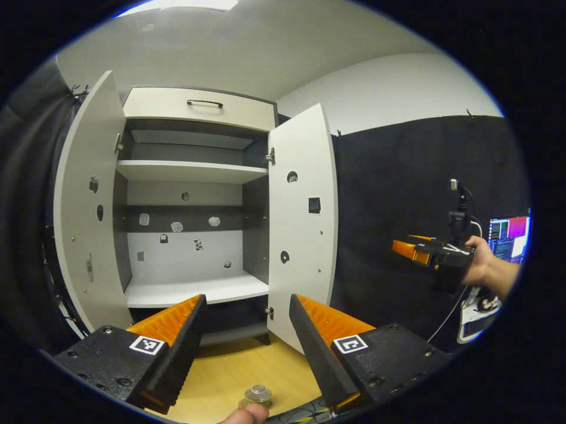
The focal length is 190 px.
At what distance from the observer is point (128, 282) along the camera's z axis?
1.535ft

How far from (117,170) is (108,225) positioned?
0.745 ft

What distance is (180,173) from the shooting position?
21.49 inches

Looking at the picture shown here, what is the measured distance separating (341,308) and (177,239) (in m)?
1.244

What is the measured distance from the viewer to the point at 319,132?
40.9cm

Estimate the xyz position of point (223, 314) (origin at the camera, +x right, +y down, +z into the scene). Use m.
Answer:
(-0.233, 0.499, 0.666)

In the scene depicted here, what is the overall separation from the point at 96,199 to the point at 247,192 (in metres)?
0.594

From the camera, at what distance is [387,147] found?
1237 mm

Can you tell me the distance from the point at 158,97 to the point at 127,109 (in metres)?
0.107

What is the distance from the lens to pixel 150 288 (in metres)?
0.489

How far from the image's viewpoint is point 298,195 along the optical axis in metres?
0.481

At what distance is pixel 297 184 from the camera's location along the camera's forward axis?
484mm

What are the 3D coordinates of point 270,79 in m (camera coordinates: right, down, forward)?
(-0.048, -1.855, 1.779)

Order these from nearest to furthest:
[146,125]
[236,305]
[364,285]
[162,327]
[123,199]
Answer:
[162,327] < [146,125] < [123,199] < [236,305] < [364,285]

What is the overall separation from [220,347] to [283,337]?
1.143ft

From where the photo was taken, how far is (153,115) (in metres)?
0.374

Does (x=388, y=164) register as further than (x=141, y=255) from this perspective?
Yes

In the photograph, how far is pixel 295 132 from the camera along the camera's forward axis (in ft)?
1.591

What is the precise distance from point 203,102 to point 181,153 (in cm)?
31.1

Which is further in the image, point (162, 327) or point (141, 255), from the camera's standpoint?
point (141, 255)

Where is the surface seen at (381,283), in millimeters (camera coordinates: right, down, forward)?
(641, 494, 998)

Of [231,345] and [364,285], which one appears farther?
[364,285]

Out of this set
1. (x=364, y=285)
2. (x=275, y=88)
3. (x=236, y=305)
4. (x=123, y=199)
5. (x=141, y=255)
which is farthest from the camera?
(x=275, y=88)
